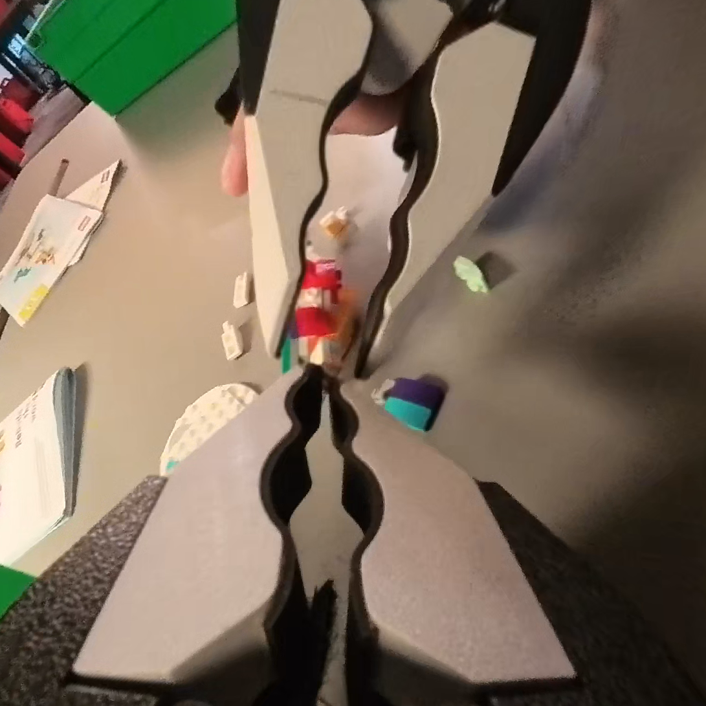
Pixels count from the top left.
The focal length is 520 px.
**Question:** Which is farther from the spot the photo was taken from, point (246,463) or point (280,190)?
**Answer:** point (280,190)

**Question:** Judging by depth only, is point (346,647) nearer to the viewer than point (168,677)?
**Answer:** no

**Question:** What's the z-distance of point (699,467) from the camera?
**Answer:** approximately 133 millimeters

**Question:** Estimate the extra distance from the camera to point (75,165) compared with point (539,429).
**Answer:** approximately 486 millimeters

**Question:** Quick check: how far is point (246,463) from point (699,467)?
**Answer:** approximately 113 millimeters

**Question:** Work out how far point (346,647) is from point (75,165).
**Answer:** approximately 671 millimeters

